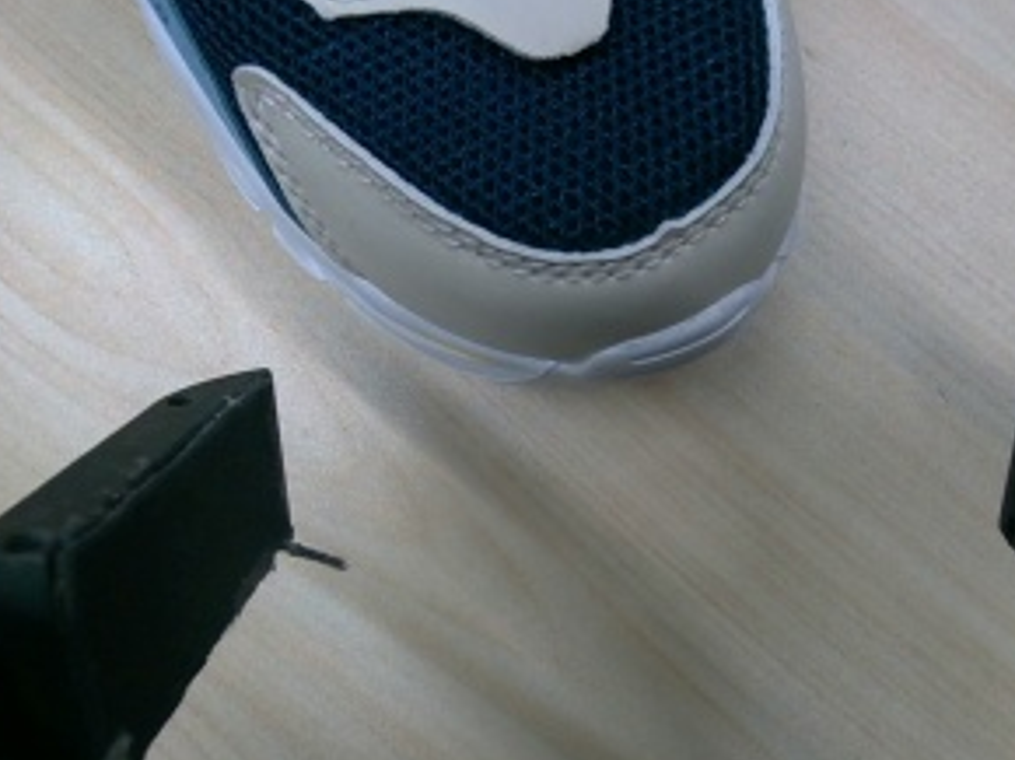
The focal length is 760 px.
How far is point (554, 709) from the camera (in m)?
0.129
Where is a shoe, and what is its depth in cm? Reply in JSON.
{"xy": [502, 99], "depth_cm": 8.9}
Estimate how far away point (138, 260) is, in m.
0.136
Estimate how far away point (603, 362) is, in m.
0.099
